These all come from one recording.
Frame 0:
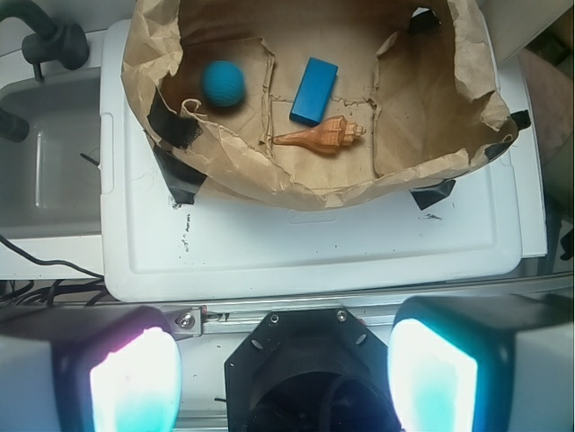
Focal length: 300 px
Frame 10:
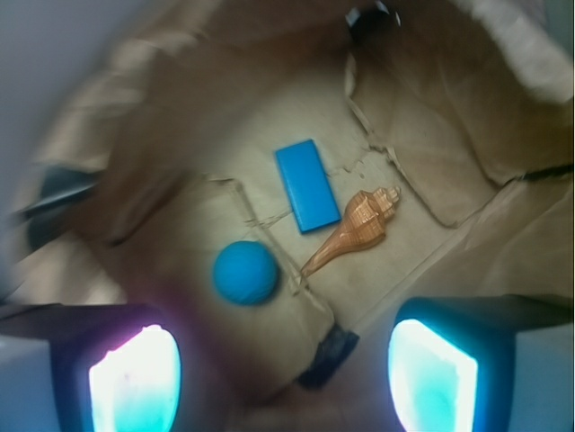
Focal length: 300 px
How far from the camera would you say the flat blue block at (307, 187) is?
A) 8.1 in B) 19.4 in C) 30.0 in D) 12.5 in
A

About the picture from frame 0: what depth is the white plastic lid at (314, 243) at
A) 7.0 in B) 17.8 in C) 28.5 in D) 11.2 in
D

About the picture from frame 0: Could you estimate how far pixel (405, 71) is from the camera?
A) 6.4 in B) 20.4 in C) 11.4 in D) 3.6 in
C

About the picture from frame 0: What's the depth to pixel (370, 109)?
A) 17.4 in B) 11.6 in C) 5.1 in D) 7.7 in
B

